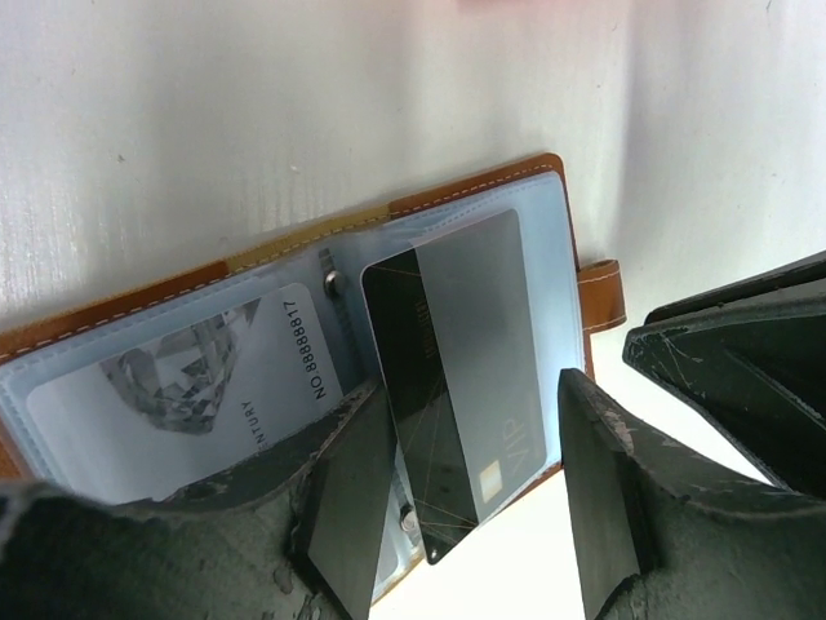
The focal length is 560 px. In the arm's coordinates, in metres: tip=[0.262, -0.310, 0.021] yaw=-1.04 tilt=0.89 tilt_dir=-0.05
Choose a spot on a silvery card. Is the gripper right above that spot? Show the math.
Silvery card: at (469, 350)
Going straight down, the gripper lands at: (475, 381)
Gap right in the picture ~ -0.003 m
Gap up in the picture ~ 0.009 m
Picture right, in the arm's axes = (cos(yaw), sin(yaw)) = (cos(-1.04), sin(-1.04)) = (0.506, -0.862)
Picture up, in the arm's axes = (-sin(yaw), cos(yaw)) = (0.862, 0.506)
Move = gap right * picture right + gap up * picture up = -0.003 * (0.506, -0.862) + 0.009 * (0.862, 0.506) = (0.006, 0.007) m
Goal = tip + move = (0.262, -0.310) + (0.006, 0.007) = (0.268, -0.303) m
Distance to move = sqrt(0.006**2 + 0.007**2) = 0.009 m
Lined up (within 0.02 m)? 0.009 < 0.02, so yes
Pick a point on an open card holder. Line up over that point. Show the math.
Open card holder: at (469, 185)
Going straight down, the gripper lands at: (475, 381)
Gap right in the picture ~ 0.008 m
Gap up in the picture ~ 0.052 m
Picture right, in the arm's axes = (cos(yaw), sin(yaw)) = (cos(-1.04), sin(-1.04)) = (0.506, -0.862)
Picture up, in the arm's axes = (-sin(yaw), cos(yaw)) = (0.862, 0.506)
Move = gap right * picture right + gap up * picture up = 0.008 * (0.506, -0.862) + 0.052 * (0.862, 0.506) = (0.049, 0.019) m
Goal = tip + move = (0.262, -0.310) + (0.049, 0.019) = (0.311, -0.291) m
Distance to move = sqrt(0.049**2 + 0.019**2) = 0.053 m
Lined up before the move (within 0.02 m)? 0.053 >= 0.02, so no
